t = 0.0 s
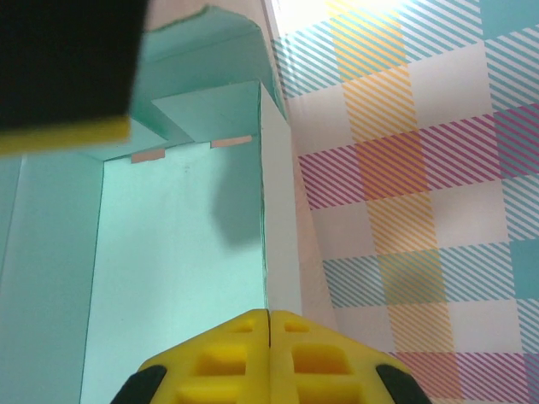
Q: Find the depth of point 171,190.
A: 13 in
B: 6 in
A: B
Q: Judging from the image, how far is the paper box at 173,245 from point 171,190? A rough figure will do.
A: 1 in
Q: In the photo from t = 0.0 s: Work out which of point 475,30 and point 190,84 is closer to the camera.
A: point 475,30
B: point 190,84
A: B
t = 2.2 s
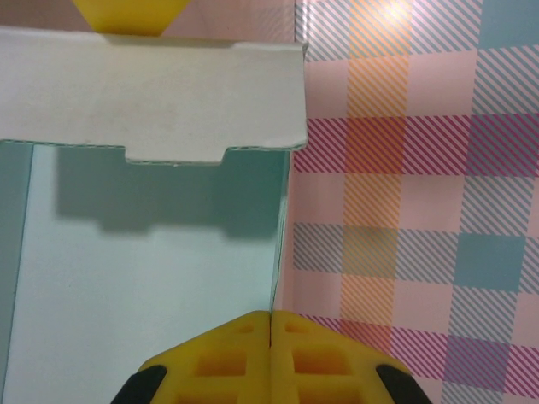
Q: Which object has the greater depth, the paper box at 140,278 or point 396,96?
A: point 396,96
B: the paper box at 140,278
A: A
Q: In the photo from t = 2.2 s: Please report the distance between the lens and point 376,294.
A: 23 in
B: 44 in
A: A
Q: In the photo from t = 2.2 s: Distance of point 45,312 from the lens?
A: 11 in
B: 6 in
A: B
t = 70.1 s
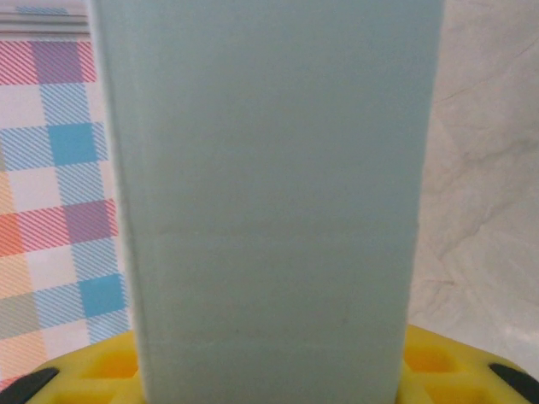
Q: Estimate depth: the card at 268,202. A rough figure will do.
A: 2 in
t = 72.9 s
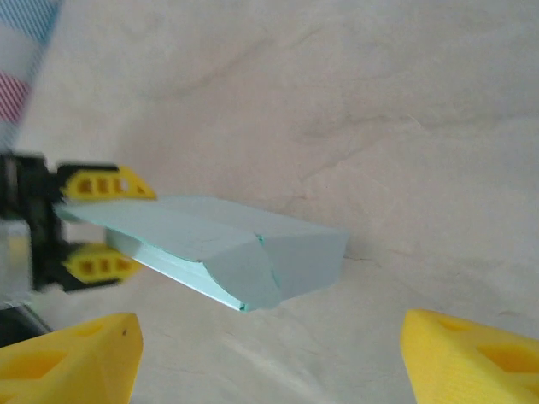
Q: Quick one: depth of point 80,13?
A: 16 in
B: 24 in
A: B
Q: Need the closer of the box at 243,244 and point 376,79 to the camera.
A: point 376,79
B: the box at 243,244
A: B
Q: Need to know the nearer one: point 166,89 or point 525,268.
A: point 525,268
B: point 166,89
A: A
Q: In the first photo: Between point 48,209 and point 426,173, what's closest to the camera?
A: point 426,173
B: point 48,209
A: B
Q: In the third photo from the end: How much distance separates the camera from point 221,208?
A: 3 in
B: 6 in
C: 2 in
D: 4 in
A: B
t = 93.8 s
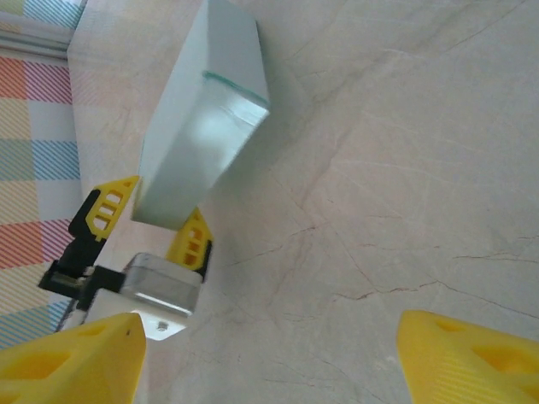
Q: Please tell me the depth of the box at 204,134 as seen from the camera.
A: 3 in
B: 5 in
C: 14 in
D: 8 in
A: D
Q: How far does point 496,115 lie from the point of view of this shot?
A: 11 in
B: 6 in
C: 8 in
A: B
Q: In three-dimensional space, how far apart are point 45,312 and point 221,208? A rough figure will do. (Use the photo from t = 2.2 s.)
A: 4 in
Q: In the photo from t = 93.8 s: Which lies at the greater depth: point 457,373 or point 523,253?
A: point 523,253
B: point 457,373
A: A
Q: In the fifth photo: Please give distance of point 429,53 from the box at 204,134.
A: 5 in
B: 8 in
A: A
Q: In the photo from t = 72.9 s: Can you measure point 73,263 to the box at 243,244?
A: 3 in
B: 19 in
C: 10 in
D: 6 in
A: D
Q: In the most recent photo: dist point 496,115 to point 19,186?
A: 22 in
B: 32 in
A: B
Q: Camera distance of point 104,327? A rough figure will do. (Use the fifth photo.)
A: 3 in
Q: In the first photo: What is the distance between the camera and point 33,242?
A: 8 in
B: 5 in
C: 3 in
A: B
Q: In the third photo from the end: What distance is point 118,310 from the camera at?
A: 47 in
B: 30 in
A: B
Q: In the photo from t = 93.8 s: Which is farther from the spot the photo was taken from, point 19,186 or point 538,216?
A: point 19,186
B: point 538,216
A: A
